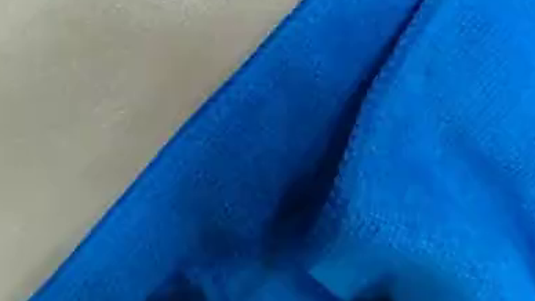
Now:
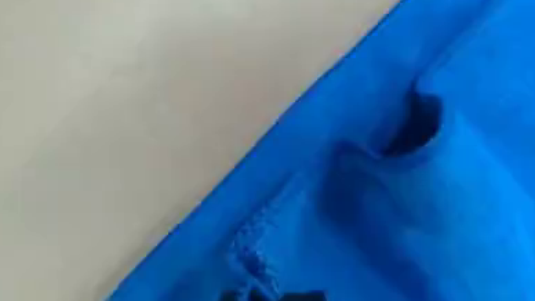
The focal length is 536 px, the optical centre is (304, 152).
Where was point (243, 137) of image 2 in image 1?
[108, 180]
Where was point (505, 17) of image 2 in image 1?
[439, 12]
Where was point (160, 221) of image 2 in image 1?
[5, 294]
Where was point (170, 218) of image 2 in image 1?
[18, 290]
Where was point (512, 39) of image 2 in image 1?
[449, 40]
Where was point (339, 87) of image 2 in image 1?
[230, 111]
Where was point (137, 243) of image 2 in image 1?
out of view
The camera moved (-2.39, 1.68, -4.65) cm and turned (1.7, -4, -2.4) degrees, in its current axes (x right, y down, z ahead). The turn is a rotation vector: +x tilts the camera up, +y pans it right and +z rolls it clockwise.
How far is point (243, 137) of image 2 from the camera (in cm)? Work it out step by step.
Match in image 1: (108, 180)
Lens distortion: small
With the camera's turn undone = (108, 180) rotated by (-1.7, 4, 2.4) degrees = (148, 188)
Disparity in x = 148 - 243 = -95 px
Pixels from centre = 148 - 304 = -156 px
Depth = (focal length * move right - pixels from centre * move ahead) / disparity = (536 * (-2.39) - (-156) * (-4.65)) / (-95) = (-1281.04 - 725.4) / (-95) = -2006.44 / (-95) = 21.1 cm
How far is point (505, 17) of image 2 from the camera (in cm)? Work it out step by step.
Match in image 1: (439, 12)
Lens distortion: small
With the camera's turn undone = (439, 12) rotated by (-1.7, 4, 2.4) degrees = (484, 33)
Disparity in x = 484 - 505 = -21 px
Pixels from centre = 484 - 304 = 180 px
Depth = (focal length * move right - pixels from centre * move ahead) / disparity = (536 * (-2.39) - 180 * (-4.65)) / (-21) = (-1281.04 - (-837)) / (-21) = -444.04 / (-21) = 21.1 cm
